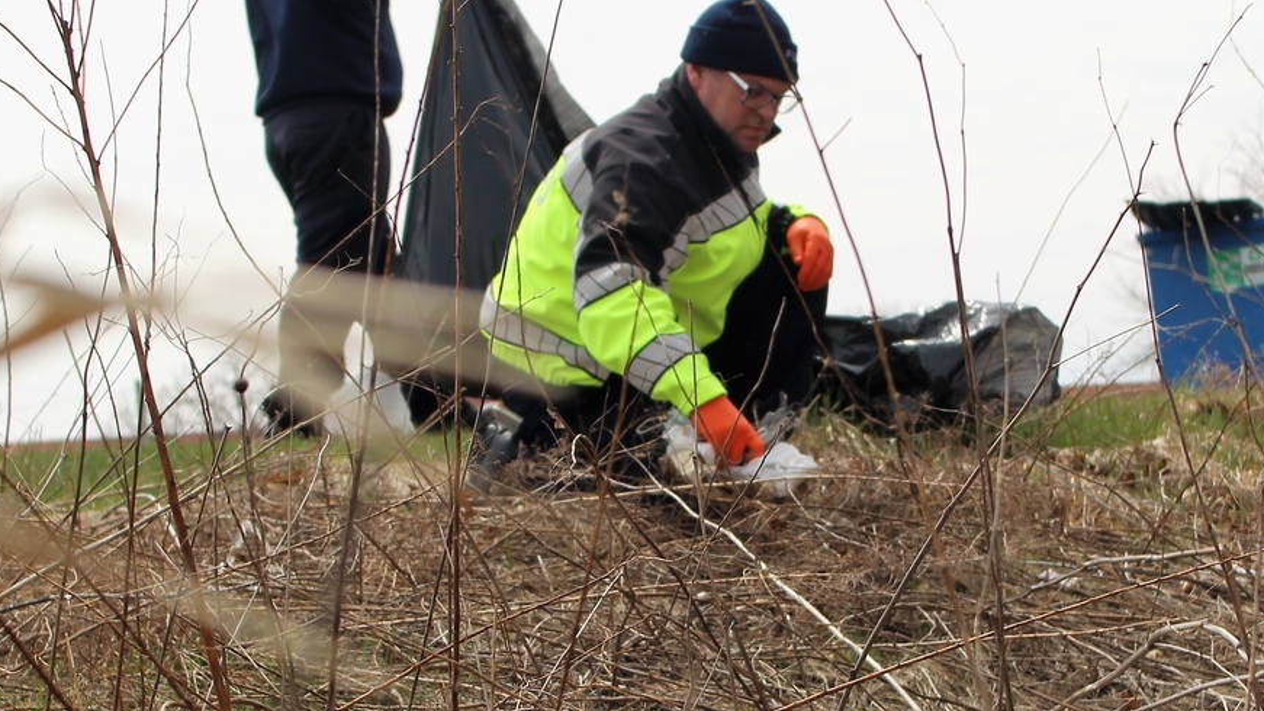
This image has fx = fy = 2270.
Operator: How far back from the lens is the surface at (1197,614)?
Robot: 426cm
Operator: Let me know the depth of the white object on ground at pixel (740,475).
Robot: 475cm
Operator: distance from the white object on ground at pixel (740,475) to the surface at (740,521)?
Robot: 16cm
